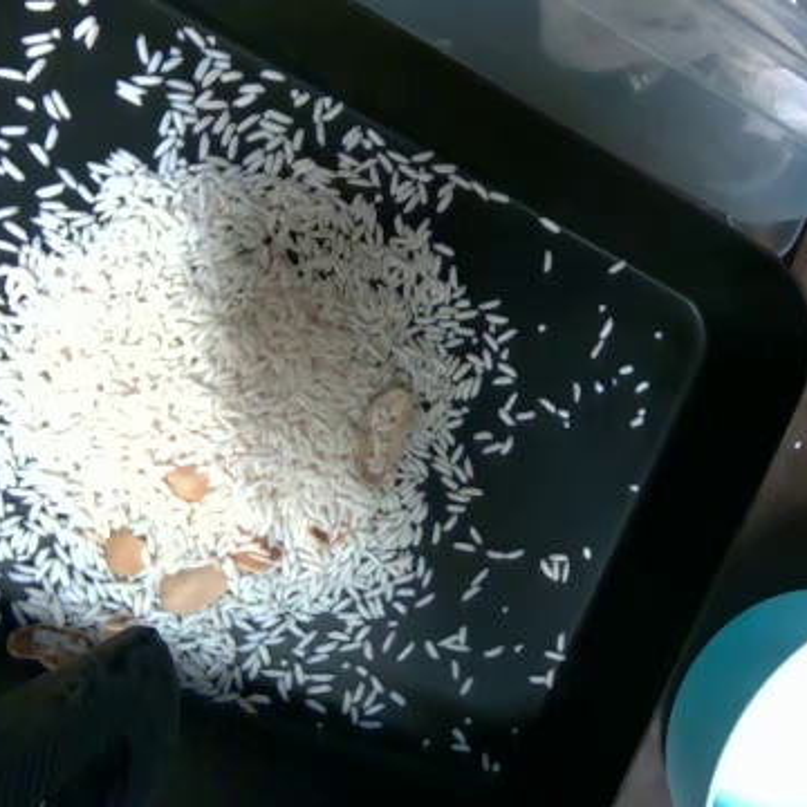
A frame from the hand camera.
pre-approach TCP alignment for the light blue bowl at x=767, y=671: right: 82 millimetres, then down: 95 millimetres
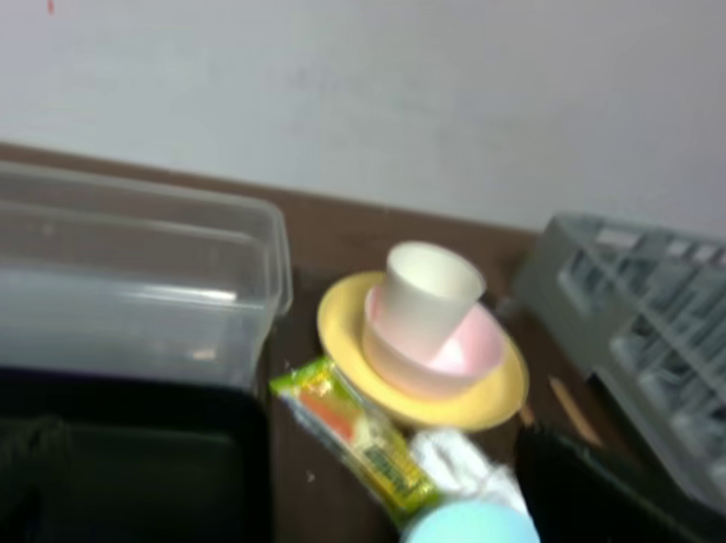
pre-approach TCP alignment for the black tray at x=96, y=475: left: 35 millimetres, then down: 0 millimetres
